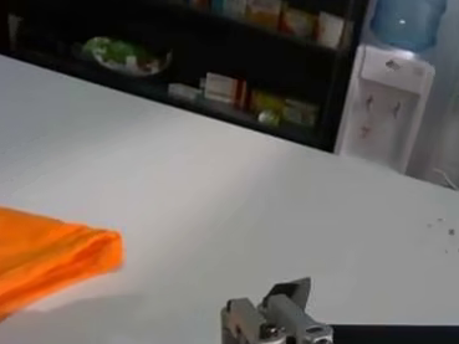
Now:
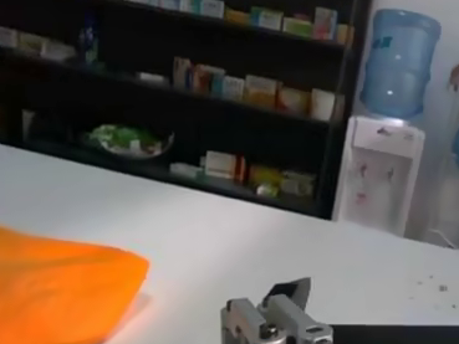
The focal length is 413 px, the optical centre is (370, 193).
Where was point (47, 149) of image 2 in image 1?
[38, 60]
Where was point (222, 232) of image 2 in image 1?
[227, 162]
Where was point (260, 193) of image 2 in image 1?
[261, 120]
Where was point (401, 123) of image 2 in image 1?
[411, 56]
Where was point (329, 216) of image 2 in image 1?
[331, 149]
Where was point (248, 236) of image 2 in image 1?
[254, 167]
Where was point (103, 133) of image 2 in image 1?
[97, 46]
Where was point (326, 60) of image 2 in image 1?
out of view
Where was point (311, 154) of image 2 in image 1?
[315, 83]
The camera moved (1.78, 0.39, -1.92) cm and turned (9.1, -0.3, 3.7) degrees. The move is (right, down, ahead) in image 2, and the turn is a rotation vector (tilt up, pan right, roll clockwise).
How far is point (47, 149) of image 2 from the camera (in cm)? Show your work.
Match in image 1: (38, 60)
Lens distortion: small
Without the rotation = (38, 60) rotated by (-9.1, 0.3, -3.7) degrees = (47, 150)
Shift in y = 150 - 149 = 1 px, too small to triangulate
Estimated depth ≈ 180.4 cm
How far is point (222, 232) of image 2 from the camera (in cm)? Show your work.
Match in image 1: (227, 162)
Lens distortion: small
Without the rotation = (227, 162) rotated by (-9.1, 0.3, -3.7) degrees = (229, 237)
Shift in x = 229 - 222 = 7 px, too small to triangulate
Estimated depth ≈ 57.0 cm
